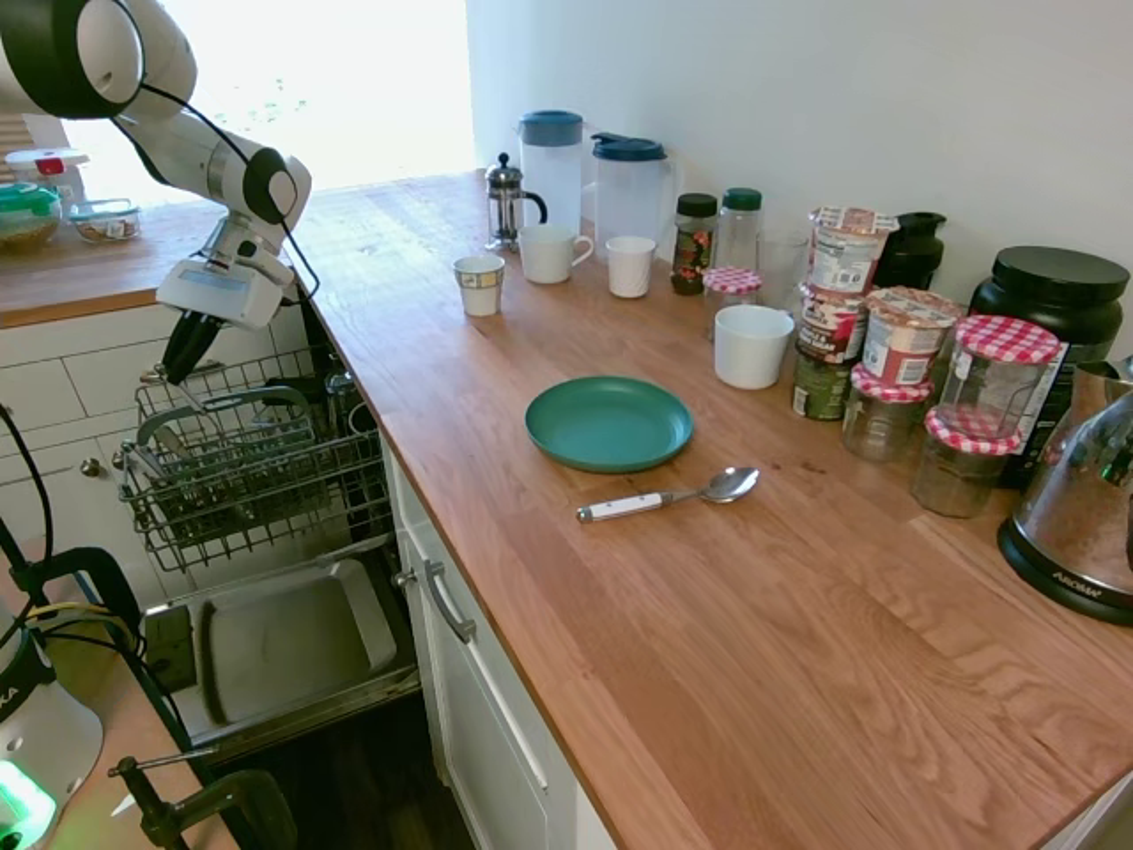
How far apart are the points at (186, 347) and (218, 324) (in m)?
0.050
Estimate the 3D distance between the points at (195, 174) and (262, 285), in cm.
15.1
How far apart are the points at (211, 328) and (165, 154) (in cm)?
21.6
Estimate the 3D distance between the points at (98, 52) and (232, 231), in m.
0.455
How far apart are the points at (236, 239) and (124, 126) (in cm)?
17.1
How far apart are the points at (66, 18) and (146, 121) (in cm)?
23.9
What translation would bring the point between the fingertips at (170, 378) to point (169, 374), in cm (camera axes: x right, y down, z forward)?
0.6, -0.4, -1.4
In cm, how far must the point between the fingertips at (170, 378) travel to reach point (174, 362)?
2.4
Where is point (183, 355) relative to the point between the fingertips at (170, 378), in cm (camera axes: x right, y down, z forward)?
2.2, -2.9, -0.9
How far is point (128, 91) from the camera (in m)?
0.515
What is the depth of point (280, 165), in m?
0.876
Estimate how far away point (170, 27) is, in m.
0.624
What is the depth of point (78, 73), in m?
0.474
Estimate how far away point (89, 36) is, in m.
0.470
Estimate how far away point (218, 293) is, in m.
0.909
